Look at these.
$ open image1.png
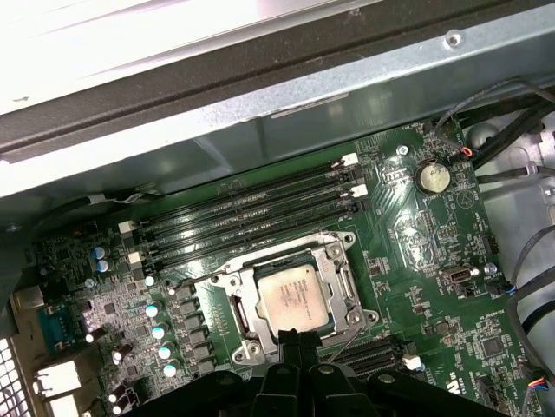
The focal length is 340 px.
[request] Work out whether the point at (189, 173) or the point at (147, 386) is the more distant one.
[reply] The point at (147, 386) is the farther one.
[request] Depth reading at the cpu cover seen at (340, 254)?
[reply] Roughly 22.6 centimeters.
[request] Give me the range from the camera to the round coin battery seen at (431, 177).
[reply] Estimated at 22.7 centimeters.
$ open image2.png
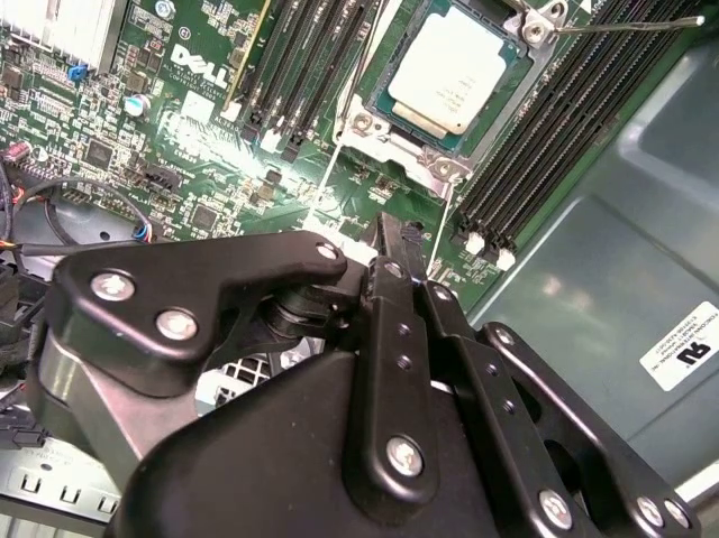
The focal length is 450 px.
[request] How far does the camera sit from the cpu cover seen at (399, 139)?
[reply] Looks like 21.3 centimeters.
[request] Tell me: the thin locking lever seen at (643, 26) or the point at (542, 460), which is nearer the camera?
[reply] Should be the point at (542, 460).
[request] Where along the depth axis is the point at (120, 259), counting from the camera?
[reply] The point at (120, 259) sits about 7.6 centimeters away.
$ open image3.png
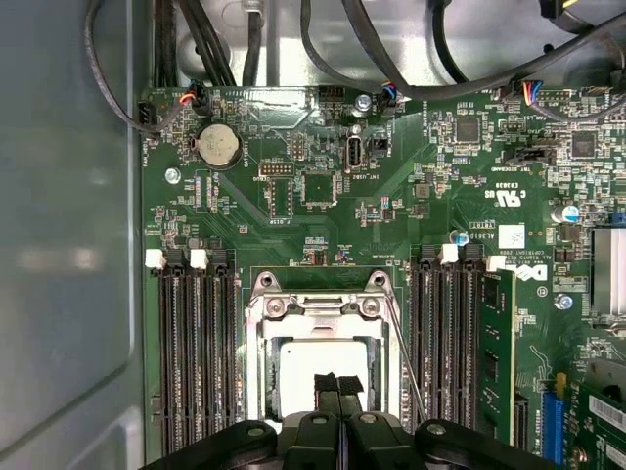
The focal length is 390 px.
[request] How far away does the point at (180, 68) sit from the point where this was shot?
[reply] About 20.8 centimeters.
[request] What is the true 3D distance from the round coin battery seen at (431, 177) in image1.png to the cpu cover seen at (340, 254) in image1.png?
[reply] approx 7.9 centimeters
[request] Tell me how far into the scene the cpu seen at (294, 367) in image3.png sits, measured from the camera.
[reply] The depth is 18.5 centimeters.
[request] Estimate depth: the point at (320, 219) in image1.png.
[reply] 23.0 centimeters, roughly.
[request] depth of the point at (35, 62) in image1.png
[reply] Close to 24.9 centimeters.
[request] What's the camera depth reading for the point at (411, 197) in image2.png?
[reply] Approximately 23.5 centimeters.
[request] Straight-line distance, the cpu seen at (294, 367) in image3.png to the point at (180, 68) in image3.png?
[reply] approx 16.8 centimeters
